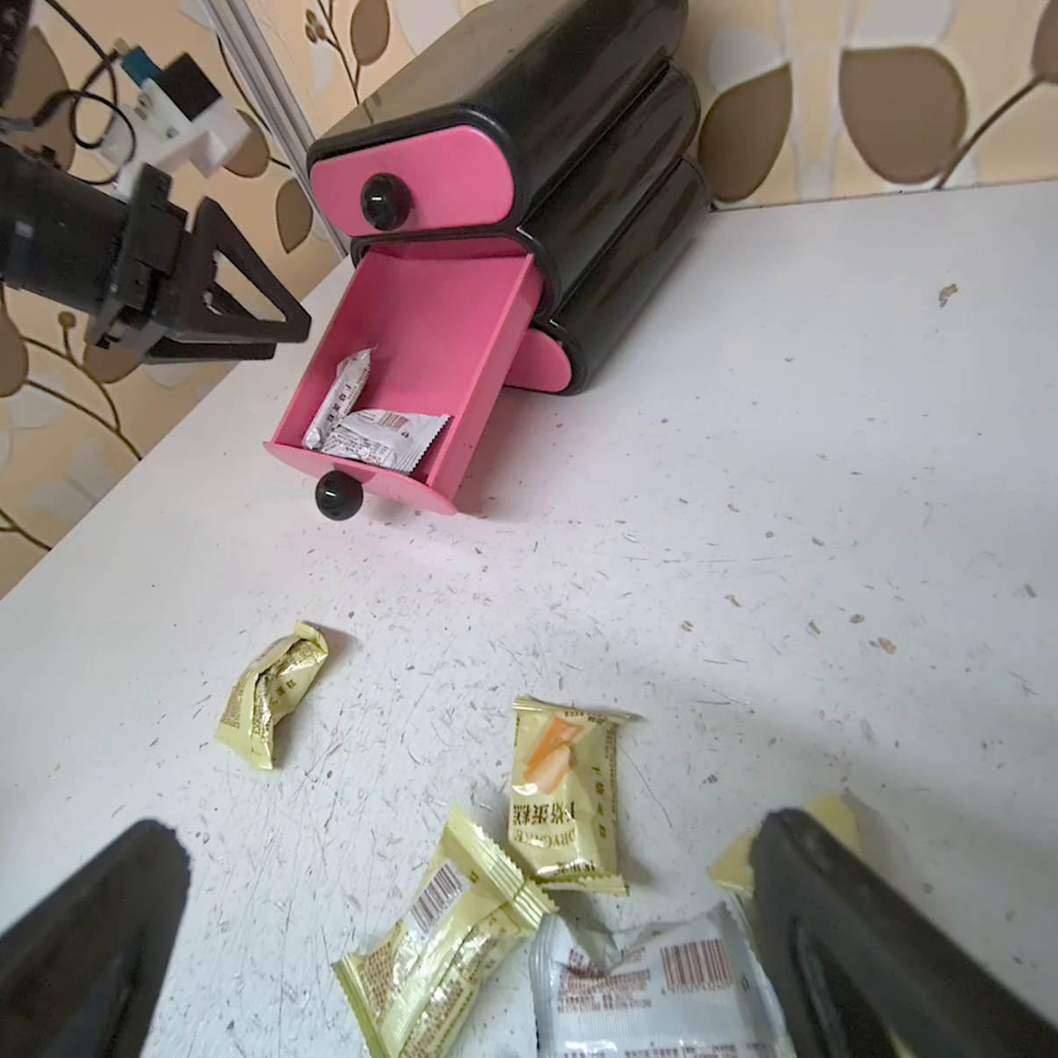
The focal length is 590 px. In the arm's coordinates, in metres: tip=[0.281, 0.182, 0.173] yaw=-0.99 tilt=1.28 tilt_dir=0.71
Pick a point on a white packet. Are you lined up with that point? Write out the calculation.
White packet: at (674, 989)
Spot straight below the gripper: (638, 1010)
Error right in the image ≈ 0.013 m
Error up in the image ≈ 0.005 m
Image right, in the arm's axes = (cos(yaw), sin(yaw)) = (cos(-0.99), sin(-0.99)) = (0.549, -0.836)
Image up, in the arm's axes = (-sin(yaw), cos(yaw)) = (0.836, 0.549)
Move = error right · image right + error up · image up = 0.013 · (0.549, -0.836) + 0.005 · (0.836, 0.549) = (0.011, -0.008) m
New position = tip + move = (0.281, 0.182) + (0.011, -0.008) = (0.292, 0.174) m
Distance to move = √(0.011² + (-0.008)²) = 0.014 m
Lined up (within 0.02 m)? 0.014 < 0.02, so yes
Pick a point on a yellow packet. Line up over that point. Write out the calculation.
Yellow packet: at (275, 681)
Spot straight below the gripper: (638, 1010)
Error right in the image ≈ -0.174 m
Error up in the image ≈ 0.149 m
Image right, in the arm's axes = (cos(yaw), sin(yaw)) = (cos(-0.99), sin(-0.99)) = (0.549, -0.836)
Image up, in the arm's axes = (-sin(yaw), cos(yaw)) = (0.836, 0.549)
Move = error right · image right + error up · image up = -0.174 · (0.549, -0.836) + 0.149 · (0.836, 0.549) = (0.029, 0.227) m
New position = tip + move = (0.281, 0.182) + (0.029, 0.227) = (0.310, 0.409) m
Distance to move = √(0.029² + 0.227²) = 0.229 m
Lined up already (within 0.02 m)? 0.229 ≥ 0.02, so no
